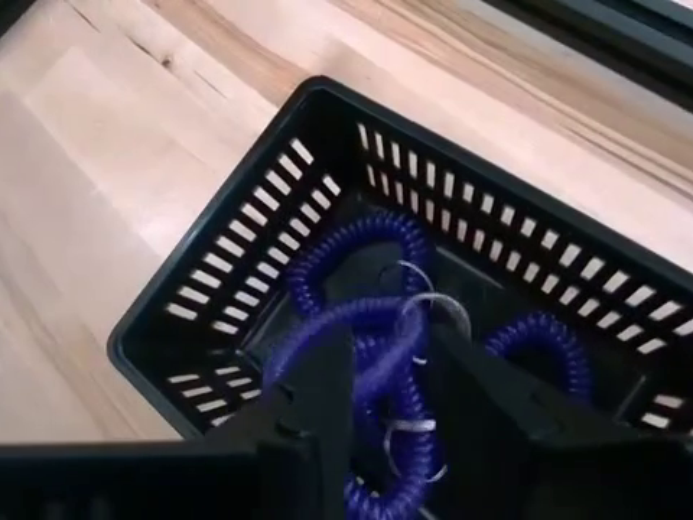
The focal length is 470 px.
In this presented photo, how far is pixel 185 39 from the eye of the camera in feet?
0.805

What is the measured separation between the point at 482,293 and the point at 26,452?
0.156m

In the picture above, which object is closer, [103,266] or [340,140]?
[340,140]

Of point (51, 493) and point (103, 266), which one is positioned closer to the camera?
point (51, 493)

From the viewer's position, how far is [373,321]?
161 millimetres

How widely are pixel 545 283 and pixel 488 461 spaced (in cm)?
9.8

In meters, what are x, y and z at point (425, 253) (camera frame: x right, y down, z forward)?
(0.030, -0.002, 0.178)

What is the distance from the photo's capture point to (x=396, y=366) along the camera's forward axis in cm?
14.2

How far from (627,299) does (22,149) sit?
296 millimetres

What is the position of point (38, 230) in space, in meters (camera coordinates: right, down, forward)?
(-0.158, -0.015, 0.238)

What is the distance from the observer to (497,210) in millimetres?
138

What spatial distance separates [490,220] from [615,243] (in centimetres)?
3.8

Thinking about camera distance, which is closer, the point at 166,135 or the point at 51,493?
the point at 51,493

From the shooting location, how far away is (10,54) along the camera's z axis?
0.921ft

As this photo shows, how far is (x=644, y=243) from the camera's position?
163 mm

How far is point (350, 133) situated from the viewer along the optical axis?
0.521 feet

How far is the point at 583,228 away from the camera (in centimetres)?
12.0

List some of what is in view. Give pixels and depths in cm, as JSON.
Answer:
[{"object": "purple spring keychain", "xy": [365, 369], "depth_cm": 14.5}]
